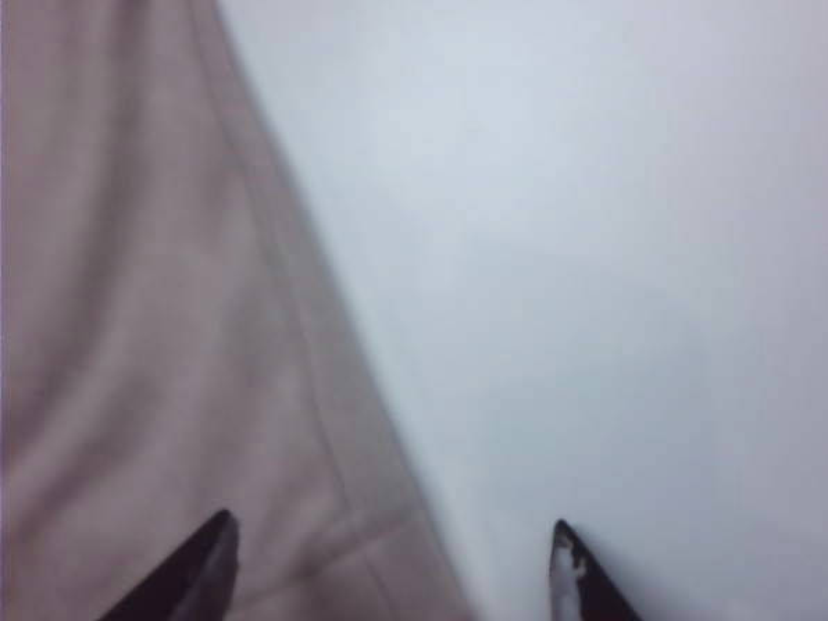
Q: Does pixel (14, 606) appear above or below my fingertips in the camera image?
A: Below
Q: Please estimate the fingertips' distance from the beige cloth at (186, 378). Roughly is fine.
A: About 8 cm
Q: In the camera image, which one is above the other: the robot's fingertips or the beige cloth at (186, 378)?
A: The beige cloth at (186, 378)
